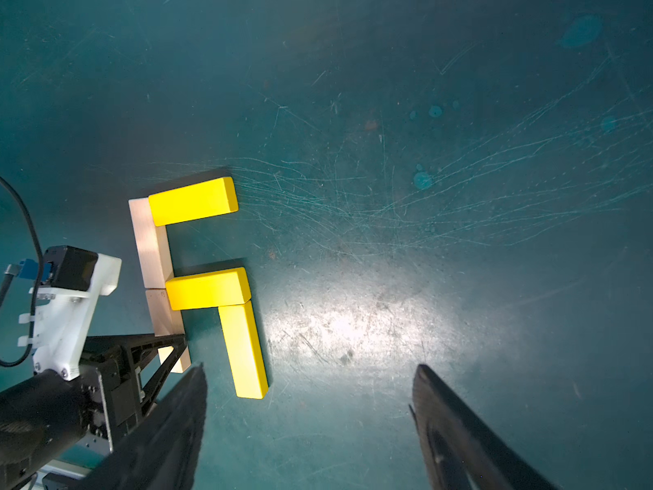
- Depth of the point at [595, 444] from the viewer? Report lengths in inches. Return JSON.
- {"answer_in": 8.6}
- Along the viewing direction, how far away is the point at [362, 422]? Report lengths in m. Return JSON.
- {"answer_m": 0.259}
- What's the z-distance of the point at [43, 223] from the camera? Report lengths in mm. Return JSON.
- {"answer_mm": 310}
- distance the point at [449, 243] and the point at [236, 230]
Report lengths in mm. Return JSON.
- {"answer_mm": 179}
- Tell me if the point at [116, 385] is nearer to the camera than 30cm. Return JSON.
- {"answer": true}
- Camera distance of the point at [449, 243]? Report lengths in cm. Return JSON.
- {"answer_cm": 21.4}
